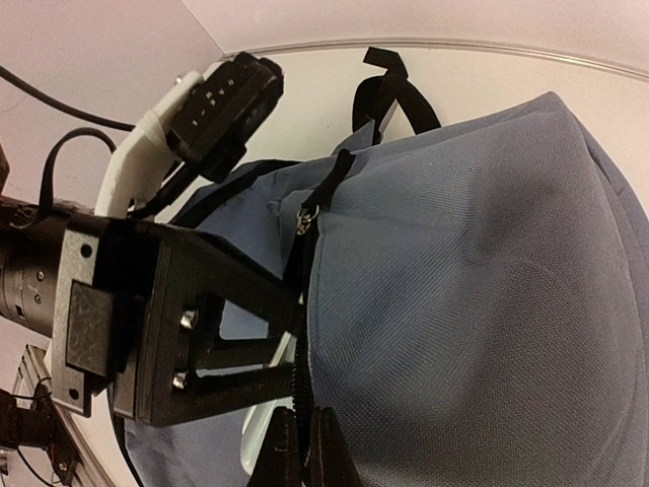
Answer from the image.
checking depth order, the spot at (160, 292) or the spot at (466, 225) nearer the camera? Should be the spot at (160, 292).
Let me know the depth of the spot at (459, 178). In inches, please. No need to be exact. The depth is 6 in.
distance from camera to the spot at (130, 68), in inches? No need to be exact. Its depth is about 22 in.
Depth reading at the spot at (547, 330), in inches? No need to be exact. It's about 4 in away.
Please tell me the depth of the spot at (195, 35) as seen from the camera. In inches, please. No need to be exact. The camera is 25 in from the spot at (195, 35).
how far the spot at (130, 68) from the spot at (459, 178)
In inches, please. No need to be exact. Straight line: 26 in.
